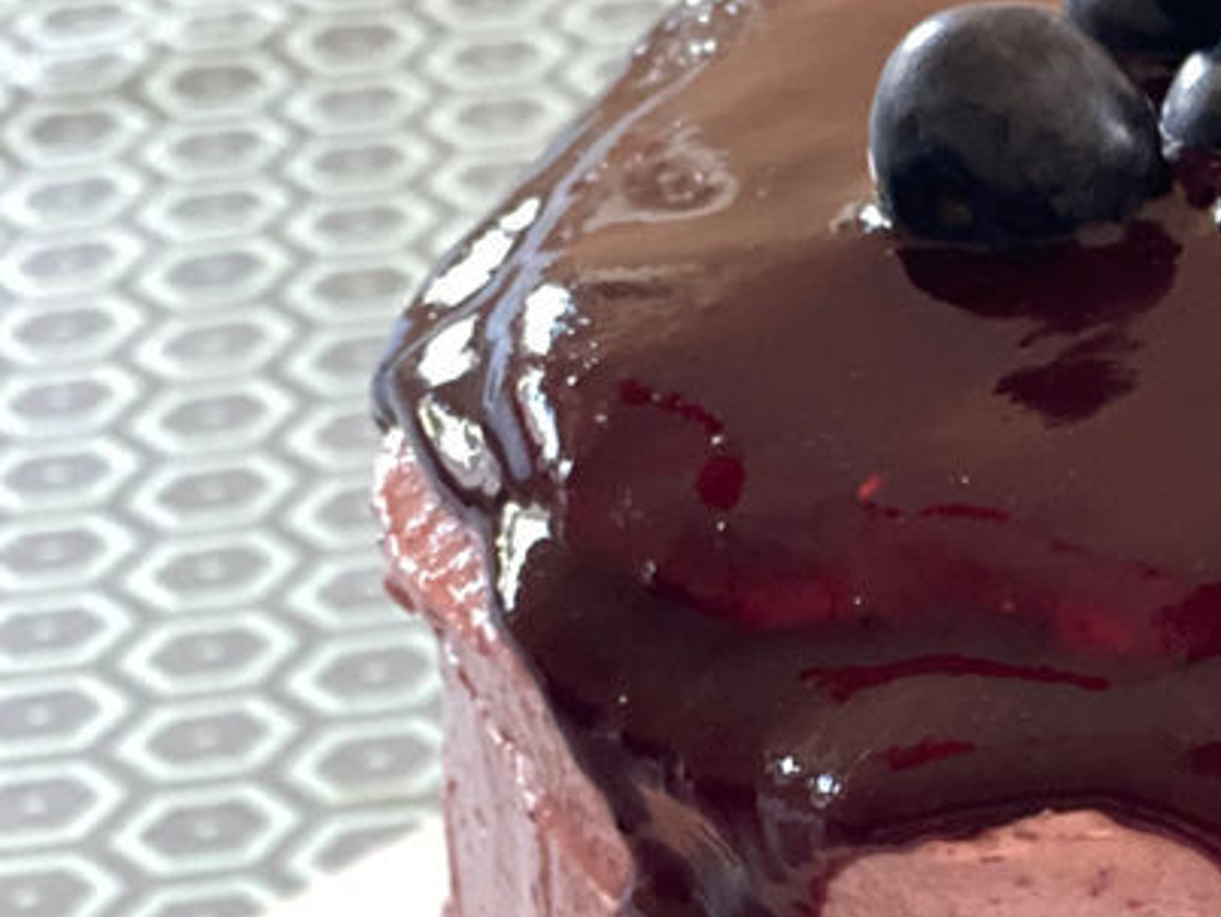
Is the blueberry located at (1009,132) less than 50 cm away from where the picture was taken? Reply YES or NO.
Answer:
YES
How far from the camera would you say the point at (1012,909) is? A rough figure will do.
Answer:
37 cm
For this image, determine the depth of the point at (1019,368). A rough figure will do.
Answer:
38 cm
